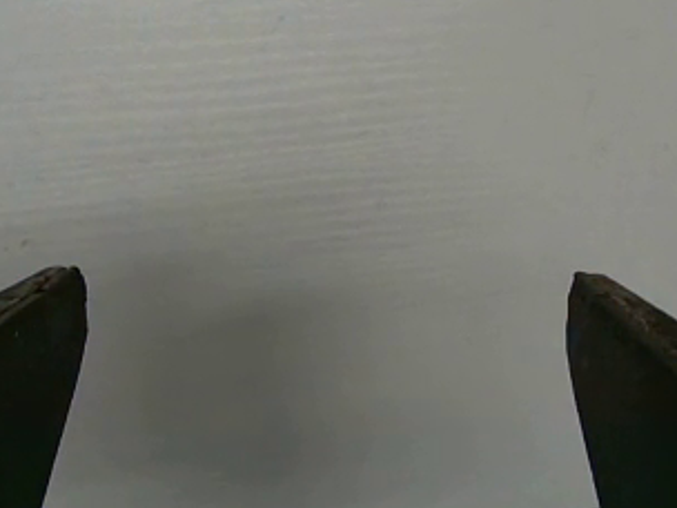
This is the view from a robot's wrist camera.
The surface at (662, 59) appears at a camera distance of 0.294 m.
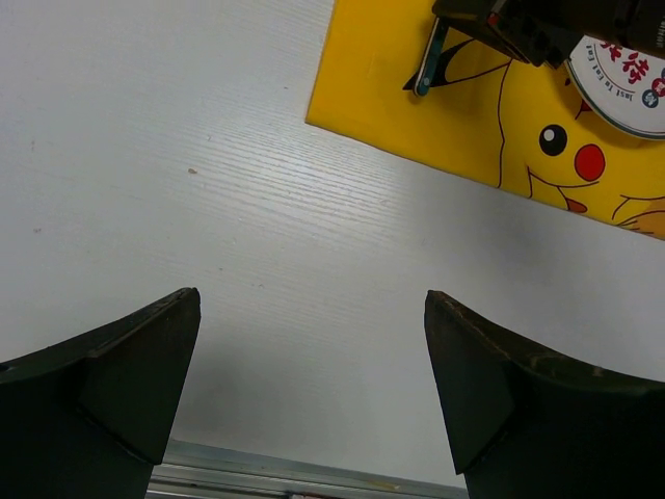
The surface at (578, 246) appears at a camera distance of 0.380 m.
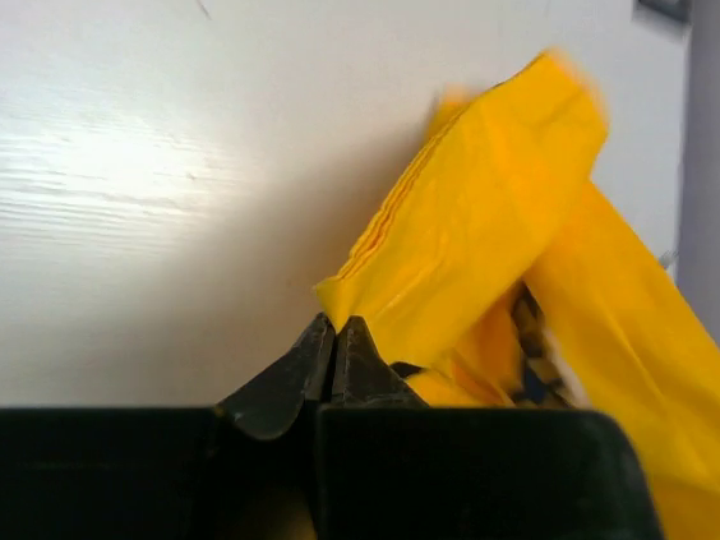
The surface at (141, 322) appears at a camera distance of 0.332 m.
